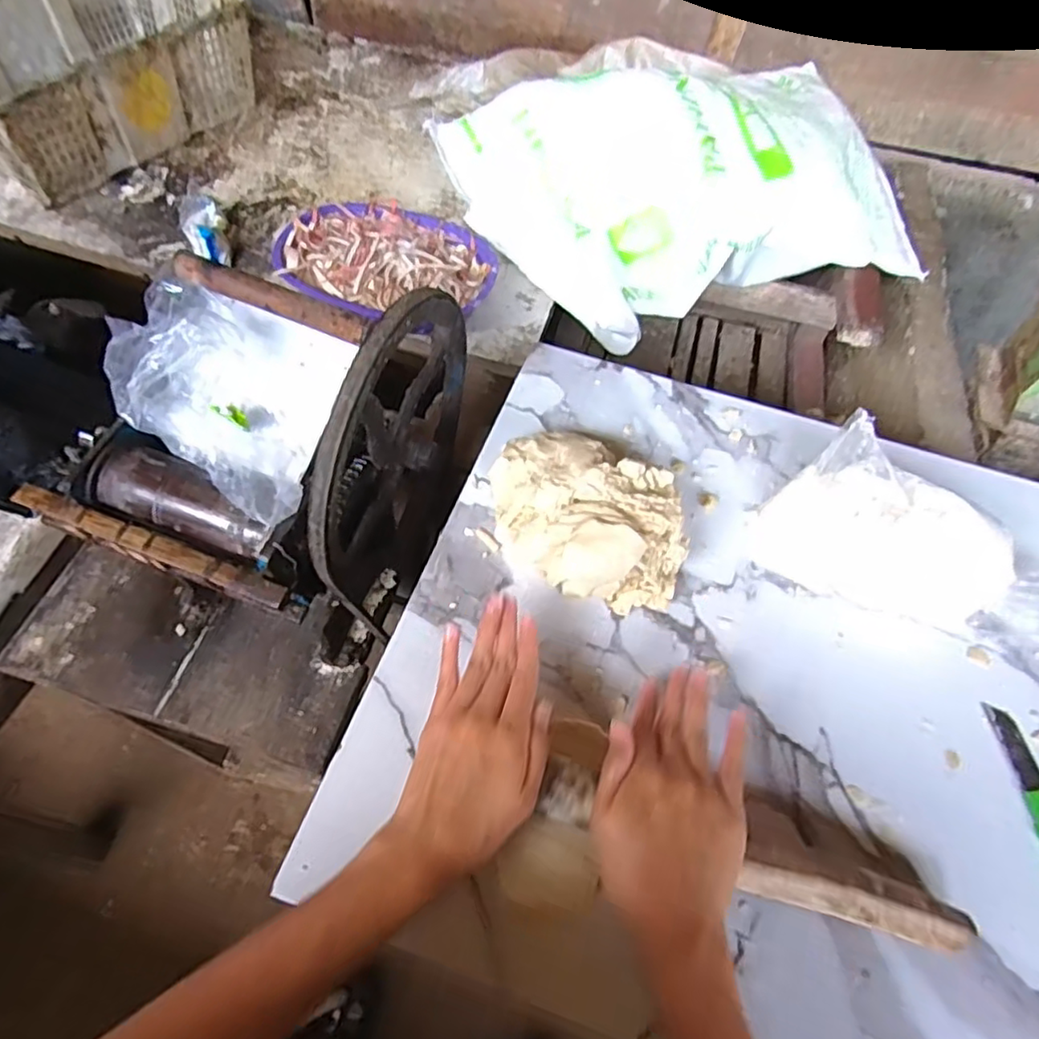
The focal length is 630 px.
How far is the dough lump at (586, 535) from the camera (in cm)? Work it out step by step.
Edge pixels: (493, 520), (684, 520)
True size ≈ 14.5 cm
Size in pixels = 684 - 493 = 191 px
Distance from the camera = focal length × true size / size in pixels = 630 × 14.5 / 191 = 47.8 cm
